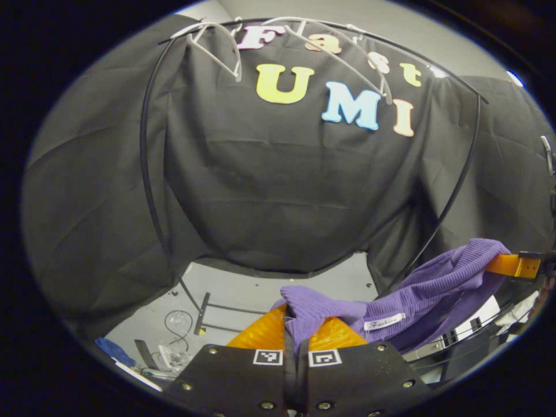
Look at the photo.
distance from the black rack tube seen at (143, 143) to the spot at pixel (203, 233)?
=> Around 91.9 centimetres
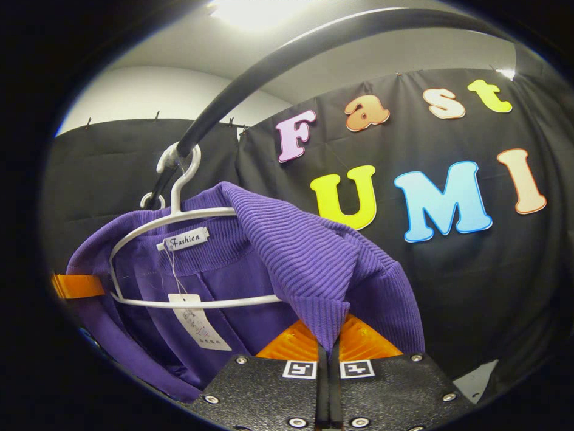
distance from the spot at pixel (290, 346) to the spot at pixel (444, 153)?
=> Around 82.0 centimetres
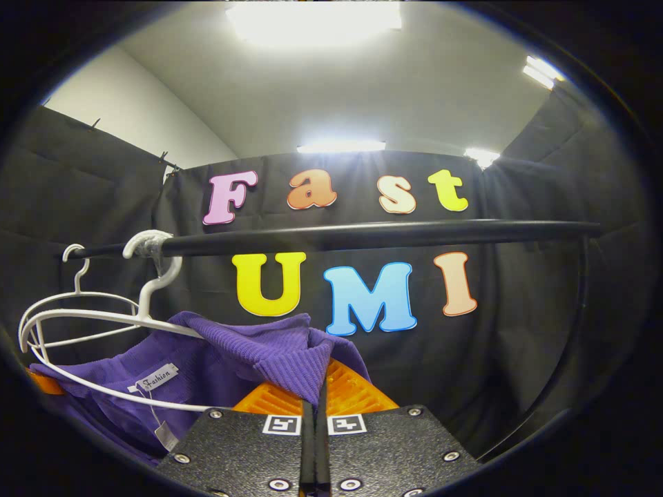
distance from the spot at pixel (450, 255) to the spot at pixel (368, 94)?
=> Around 202.0 centimetres
